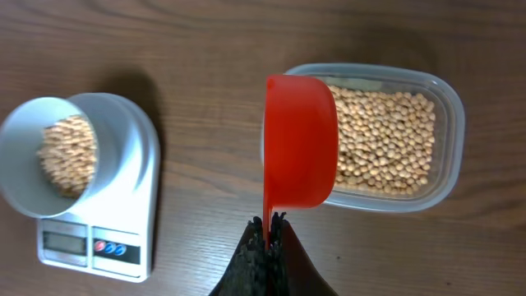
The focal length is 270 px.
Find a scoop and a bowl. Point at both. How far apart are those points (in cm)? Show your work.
Scoop: at (300, 159), depth ≈ 9.0 cm
Bowl: at (29, 193), depth ≈ 28.1 cm
Difference across the image ≈ 26.3 cm
Depth difference = 28.1 − 9.0 = 19.1 cm
Total distance = √(difference across the image² + depth difference²) = √(26.3² + 19.1²) = 32.5 cm
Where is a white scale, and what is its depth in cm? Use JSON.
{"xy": [95, 239], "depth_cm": 32.2}
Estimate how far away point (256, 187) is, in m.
0.310
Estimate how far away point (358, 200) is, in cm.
22.9
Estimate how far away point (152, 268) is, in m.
0.329
